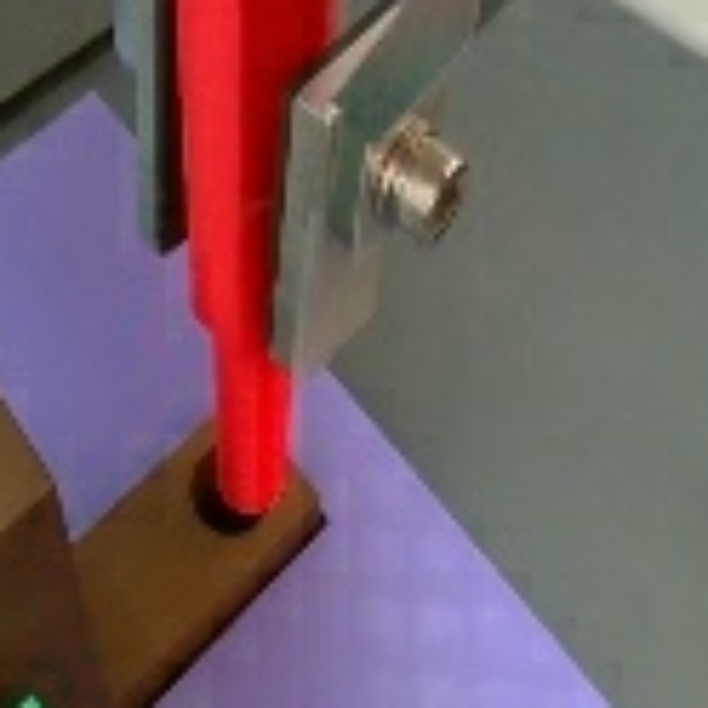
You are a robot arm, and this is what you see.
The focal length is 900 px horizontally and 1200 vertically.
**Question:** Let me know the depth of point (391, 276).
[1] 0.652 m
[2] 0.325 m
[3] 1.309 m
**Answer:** [2]

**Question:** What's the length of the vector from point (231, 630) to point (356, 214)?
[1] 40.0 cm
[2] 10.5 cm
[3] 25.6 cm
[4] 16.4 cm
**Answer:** [2]

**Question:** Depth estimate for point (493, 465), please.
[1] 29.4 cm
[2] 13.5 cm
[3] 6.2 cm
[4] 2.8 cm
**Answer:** [1]

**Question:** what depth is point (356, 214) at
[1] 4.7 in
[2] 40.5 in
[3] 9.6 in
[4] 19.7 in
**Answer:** [1]

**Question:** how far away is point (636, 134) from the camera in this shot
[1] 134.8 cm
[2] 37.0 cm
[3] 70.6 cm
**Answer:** [2]

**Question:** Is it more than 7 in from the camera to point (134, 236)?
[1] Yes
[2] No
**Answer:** [1]

